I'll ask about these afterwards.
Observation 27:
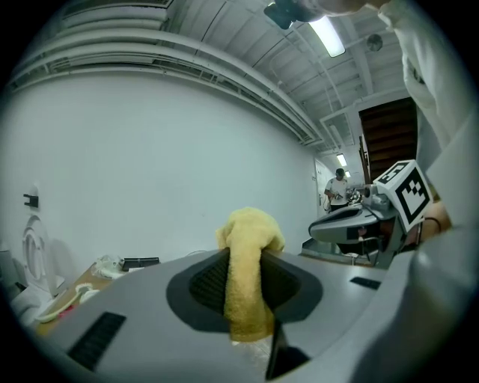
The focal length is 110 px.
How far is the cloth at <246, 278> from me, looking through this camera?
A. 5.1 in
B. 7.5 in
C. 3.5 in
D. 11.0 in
C. 3.5 in
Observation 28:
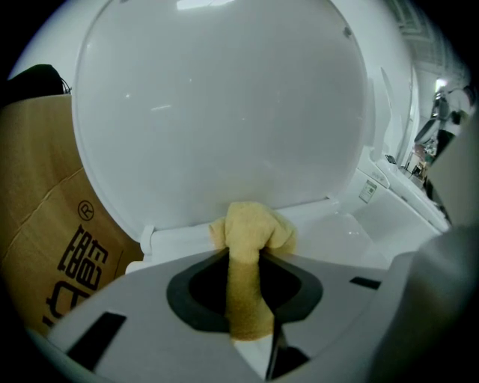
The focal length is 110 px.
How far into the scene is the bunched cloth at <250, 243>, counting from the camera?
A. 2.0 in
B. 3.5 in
B. 3.5 in
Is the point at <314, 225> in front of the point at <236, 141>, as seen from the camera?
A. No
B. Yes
A. No
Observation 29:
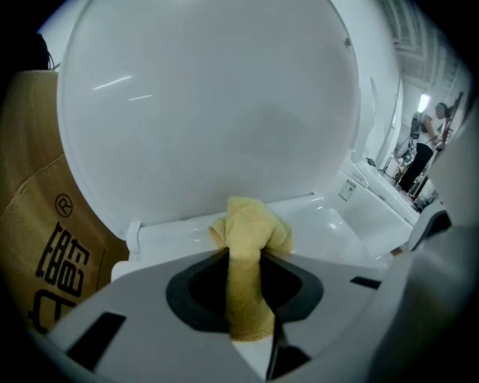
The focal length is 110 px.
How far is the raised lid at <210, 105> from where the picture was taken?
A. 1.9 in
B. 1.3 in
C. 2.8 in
C. 2.8 in
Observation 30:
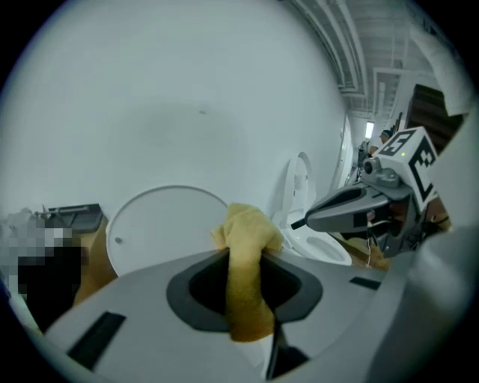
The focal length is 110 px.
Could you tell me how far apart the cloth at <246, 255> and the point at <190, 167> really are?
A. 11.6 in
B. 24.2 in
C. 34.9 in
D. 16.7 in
D. 16.7 in
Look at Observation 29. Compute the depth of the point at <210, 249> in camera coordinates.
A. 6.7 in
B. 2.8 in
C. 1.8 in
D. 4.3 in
D. 4.3 in
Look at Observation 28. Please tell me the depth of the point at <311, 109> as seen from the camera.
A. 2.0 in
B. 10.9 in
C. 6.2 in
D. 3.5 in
D. 3.5 in
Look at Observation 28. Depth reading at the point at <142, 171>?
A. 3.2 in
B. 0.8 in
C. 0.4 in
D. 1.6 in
A. 3.2 in
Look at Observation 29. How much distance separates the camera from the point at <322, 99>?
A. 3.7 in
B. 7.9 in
A. 3.7 in
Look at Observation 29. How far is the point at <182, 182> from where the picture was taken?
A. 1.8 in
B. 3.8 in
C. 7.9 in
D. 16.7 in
B. 3.8 in
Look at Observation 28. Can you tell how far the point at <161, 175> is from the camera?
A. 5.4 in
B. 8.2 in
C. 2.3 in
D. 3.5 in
D. 3.5 in
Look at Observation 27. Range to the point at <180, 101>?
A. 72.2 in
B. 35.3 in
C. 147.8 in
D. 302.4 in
B. 35.3 in
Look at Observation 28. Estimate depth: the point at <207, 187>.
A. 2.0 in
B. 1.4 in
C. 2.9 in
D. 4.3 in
D. 4.3 in
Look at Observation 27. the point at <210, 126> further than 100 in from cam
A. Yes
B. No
B. No
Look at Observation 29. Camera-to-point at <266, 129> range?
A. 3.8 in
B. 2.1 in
A. 3.8 in
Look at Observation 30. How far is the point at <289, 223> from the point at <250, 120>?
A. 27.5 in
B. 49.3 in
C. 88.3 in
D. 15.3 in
A. 27.5 in
